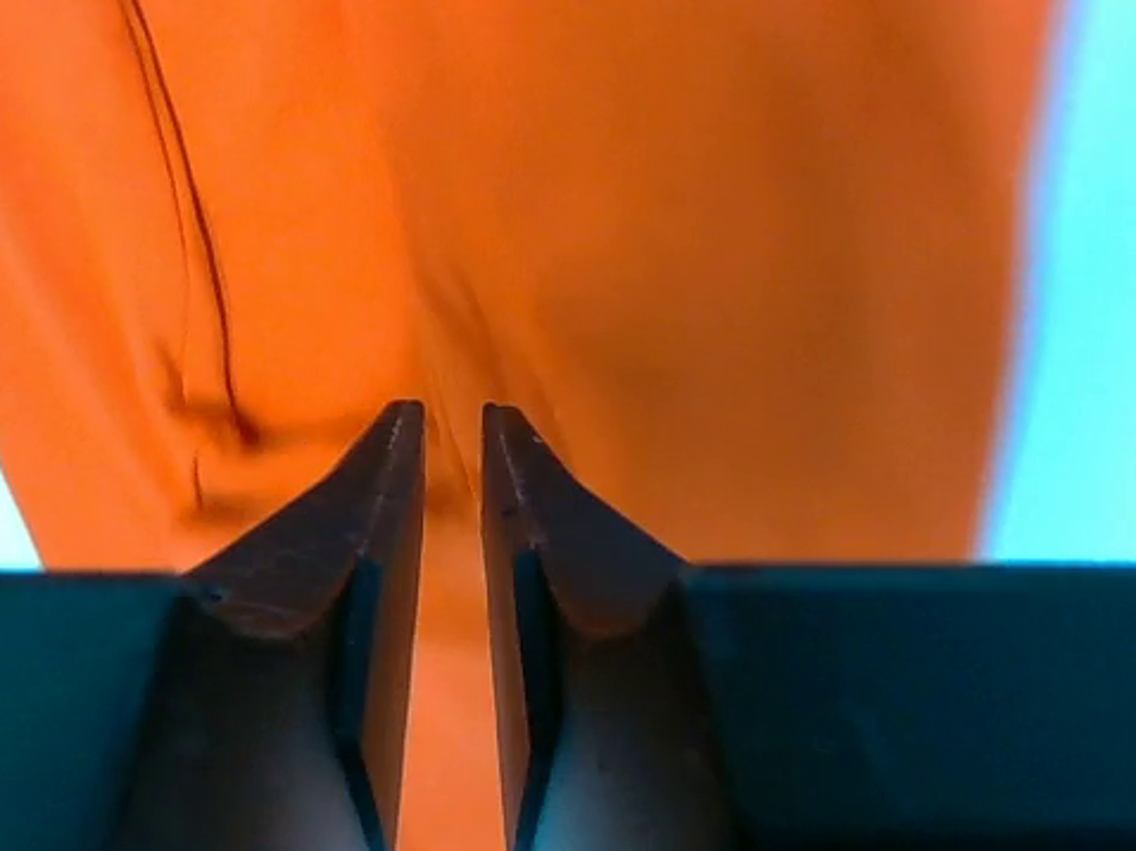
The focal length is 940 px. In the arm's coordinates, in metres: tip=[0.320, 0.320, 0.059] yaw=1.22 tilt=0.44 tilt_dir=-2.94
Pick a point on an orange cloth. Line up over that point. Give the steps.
Orange cloth: at (307, 72)
Going straight down, the gripper lands at: (503, 300)
Error right in the picture: about -0.037 m
Error up in the picture: about 0.043 m
Picture right, in the arm's axes = (cos(yaw), sin(yaw)) = (cos(1.22), sin(1.22)) = (0.344, 0.939)
Picture up, in the arm's axes = (-sin(yaw), cos(yaw)) = (-0.939, 0.344)
Move = error right * picture right + error up * picture up = -0.037 * (0.344, 0.939) + 0.043 * (-0.939, 0.344) = (-0.053, -0.020) m
Target = tip + move = (0.320, 0.320) + (-0.053, -0.020) = (0.267, 0.300) m
Length of the move = sqrt((-0.053)^2 + (-0.020)^2) = 0.057 m
Lined up before moving (within 0.02 m)? 0.057 >= 0.02, so no
